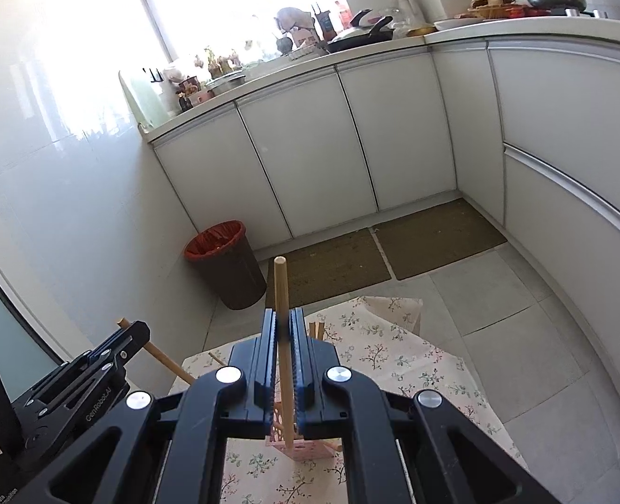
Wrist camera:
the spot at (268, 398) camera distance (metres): 0.08
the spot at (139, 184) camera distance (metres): 0.91
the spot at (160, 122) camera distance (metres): 1.09
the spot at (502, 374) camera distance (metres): 0.60
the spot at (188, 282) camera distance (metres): 1.09
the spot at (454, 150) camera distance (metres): 1.11
